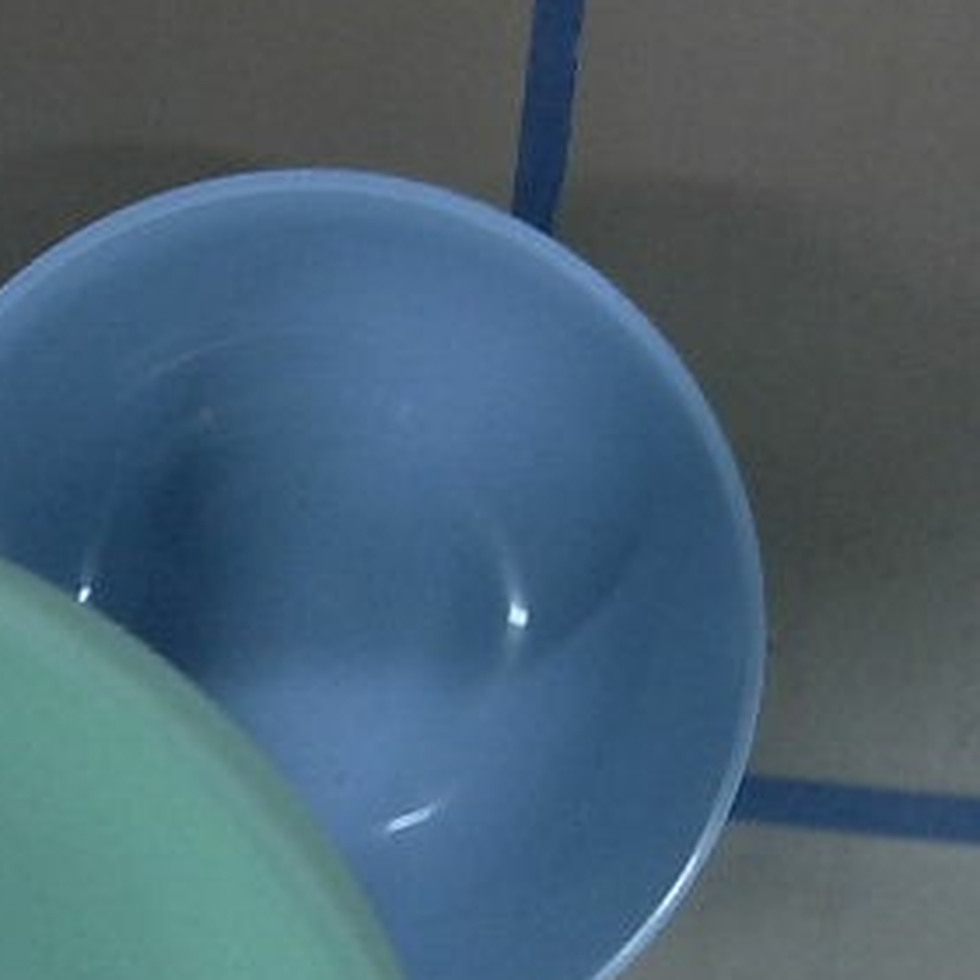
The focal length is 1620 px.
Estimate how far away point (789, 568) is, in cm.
33.4
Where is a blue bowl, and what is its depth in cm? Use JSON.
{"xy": [323, 428], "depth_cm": 31.8}
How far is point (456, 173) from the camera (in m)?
0.328
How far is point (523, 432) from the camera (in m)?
0.301
